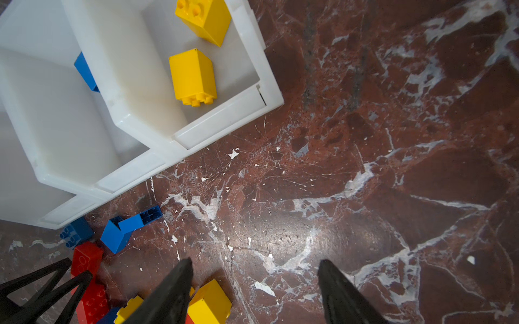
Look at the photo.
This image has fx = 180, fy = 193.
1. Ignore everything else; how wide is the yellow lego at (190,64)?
4 cm
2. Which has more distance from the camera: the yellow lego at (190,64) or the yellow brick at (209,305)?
the yellow brick
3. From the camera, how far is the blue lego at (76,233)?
28 cm
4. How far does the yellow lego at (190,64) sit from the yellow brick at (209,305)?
25 cm
